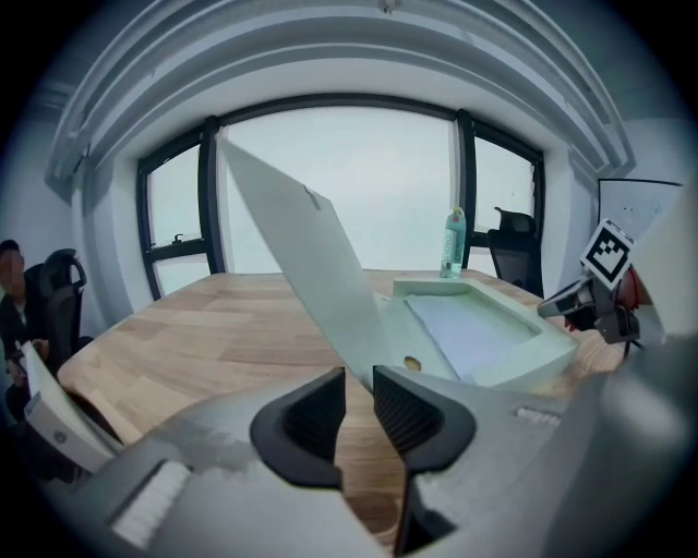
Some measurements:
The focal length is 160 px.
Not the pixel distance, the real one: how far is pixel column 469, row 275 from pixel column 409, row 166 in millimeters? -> 727
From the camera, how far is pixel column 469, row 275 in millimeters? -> 644
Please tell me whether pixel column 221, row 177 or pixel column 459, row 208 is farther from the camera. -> pixel column 221, row 177
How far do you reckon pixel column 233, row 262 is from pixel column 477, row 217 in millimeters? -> 1711
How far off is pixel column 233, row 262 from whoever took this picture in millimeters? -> 1008
